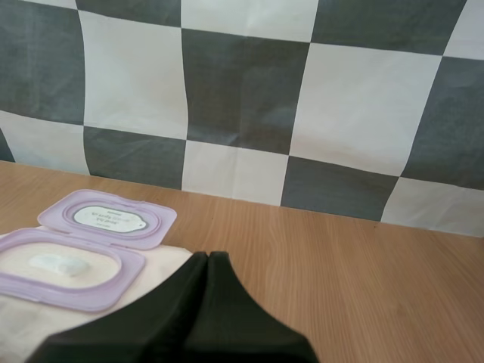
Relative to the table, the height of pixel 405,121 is 15.4 centimetres.
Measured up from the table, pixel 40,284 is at 7.2 centimetres.
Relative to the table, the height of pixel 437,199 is 5.5 centimetres.
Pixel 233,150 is 7.2 centimetres above the table.
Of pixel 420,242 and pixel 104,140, pixel 420,242 is lower.
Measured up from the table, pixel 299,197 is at 1.7 centimetres.
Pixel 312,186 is 3.9 centimetres above the table.
